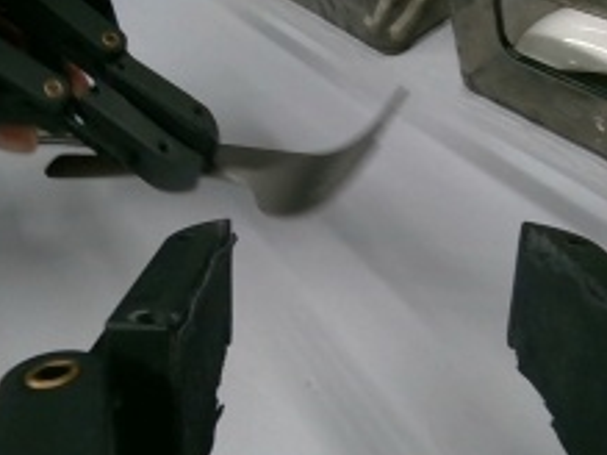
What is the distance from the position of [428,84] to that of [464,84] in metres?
0.017

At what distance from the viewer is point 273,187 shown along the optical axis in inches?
7.43

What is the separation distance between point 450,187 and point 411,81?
0.242 feet

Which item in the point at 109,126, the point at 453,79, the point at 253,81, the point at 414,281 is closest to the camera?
the point at 109,126

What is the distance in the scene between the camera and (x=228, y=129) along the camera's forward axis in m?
0.310

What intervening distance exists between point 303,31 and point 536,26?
153 mm

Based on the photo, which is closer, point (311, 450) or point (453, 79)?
point (311, 450)

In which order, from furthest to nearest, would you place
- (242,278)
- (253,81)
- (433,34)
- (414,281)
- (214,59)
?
1. (214,59)
2. (253,81)
3. (433,34)
4. (242,278)
5. (414,281)

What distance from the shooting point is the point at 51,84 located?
0.582 ft

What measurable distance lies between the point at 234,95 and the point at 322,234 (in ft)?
0.405

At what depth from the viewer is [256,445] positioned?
0.193m

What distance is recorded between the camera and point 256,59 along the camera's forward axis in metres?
0.344

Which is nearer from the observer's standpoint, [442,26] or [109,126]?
[109,126]

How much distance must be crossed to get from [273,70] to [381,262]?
0.505 ft

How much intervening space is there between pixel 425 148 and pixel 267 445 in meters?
0.135

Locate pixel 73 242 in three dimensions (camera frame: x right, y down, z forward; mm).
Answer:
(-111, 7, 292)

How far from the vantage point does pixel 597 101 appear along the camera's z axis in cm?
20.0

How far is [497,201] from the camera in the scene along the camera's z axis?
222 mm

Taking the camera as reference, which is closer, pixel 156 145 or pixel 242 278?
pixel 156 145

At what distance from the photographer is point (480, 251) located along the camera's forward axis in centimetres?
21.1

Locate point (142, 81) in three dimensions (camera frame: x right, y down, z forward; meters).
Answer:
(-0.051, -0.046, 0.190)

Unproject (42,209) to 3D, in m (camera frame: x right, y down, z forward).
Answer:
(-0.137, -0.010, 0.319)

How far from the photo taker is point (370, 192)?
0.811 ft
